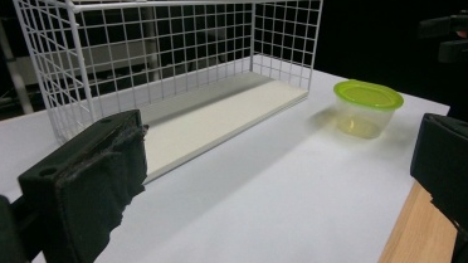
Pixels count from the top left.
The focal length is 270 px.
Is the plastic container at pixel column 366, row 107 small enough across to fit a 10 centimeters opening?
Yes
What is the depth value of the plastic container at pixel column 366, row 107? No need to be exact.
39 centimeters
